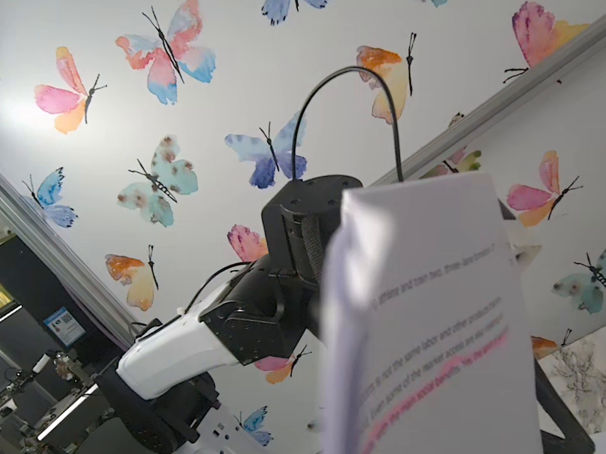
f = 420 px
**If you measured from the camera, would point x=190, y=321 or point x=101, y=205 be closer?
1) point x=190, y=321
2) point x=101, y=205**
1) point x=190, y=321

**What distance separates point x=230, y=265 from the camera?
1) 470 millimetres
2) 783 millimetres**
2) 783 millimetres

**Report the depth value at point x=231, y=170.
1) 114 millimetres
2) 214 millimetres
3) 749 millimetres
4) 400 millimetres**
3) 749 millimetres

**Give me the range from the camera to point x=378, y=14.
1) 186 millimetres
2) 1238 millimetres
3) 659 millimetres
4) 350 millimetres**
3) 659 millimetres

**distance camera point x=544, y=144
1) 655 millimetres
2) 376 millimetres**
1) 655 millimetres

